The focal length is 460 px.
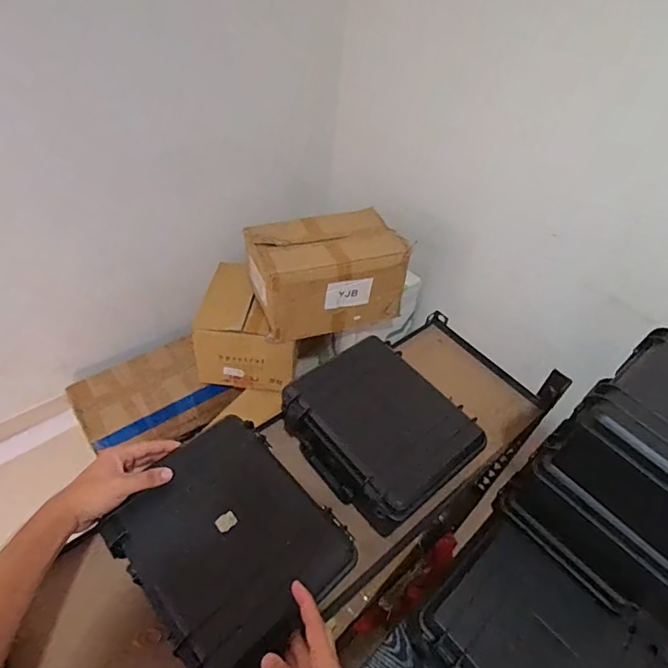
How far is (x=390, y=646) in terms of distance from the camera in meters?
0.69

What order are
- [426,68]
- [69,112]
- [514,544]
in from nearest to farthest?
[514,544] < [69,112] < [426,68]

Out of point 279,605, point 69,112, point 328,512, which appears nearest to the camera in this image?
point 279,605

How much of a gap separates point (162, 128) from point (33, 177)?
405 millimetres

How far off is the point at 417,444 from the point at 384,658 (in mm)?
313

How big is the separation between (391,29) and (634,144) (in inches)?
32.74

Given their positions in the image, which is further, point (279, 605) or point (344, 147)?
point (344, 147)

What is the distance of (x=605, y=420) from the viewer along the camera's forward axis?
0.56 metres

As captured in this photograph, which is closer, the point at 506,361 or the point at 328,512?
the point at 328,512

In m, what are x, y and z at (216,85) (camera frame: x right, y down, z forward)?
(-0.379, -0.801, 1.491)

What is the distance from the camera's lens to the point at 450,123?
1.61 metres

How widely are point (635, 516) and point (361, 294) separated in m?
0.92

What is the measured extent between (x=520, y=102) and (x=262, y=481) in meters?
1.42

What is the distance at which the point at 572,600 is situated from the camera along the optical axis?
0.64 metres

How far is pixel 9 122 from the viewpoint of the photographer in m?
1.07

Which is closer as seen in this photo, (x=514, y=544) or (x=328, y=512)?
(x=328, y=512)

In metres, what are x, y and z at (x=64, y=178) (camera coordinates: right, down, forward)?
(-0.761, -0.440, 1.306)

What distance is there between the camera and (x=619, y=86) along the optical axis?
1230 mm

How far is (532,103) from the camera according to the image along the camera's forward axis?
1429mm

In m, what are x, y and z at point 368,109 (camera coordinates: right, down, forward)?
(0.124, -0.818, 1.687)

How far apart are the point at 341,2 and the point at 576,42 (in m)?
0.73

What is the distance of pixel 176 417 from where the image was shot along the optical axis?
1.56m

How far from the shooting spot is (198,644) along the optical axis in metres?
0.50
